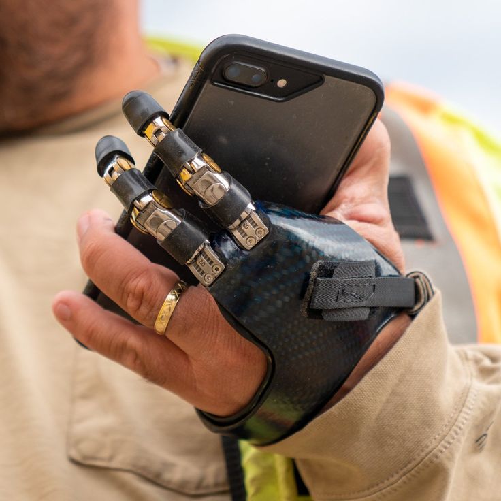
longest side of the black phone case	6 inches
the smartphone width estimate	4 inches
length of the smartphone	6 inches
camera range to the jacket cuff	19 inches
the black phone case grasp width	3 inches
